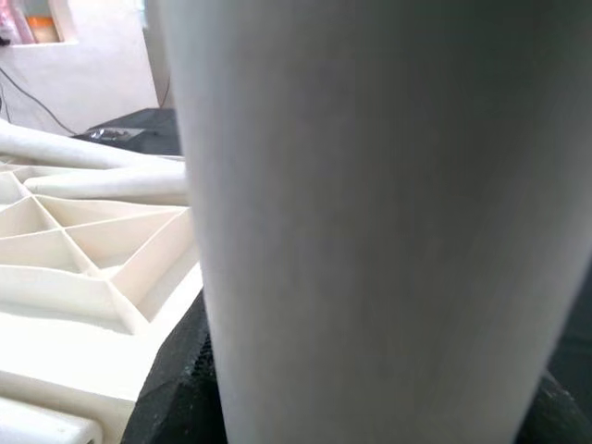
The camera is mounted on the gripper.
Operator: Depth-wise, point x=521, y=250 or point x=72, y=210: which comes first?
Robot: Point x=521, y=250
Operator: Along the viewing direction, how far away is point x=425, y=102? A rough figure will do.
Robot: 0.04 m
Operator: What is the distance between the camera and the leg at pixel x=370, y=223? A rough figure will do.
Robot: 0.05 m
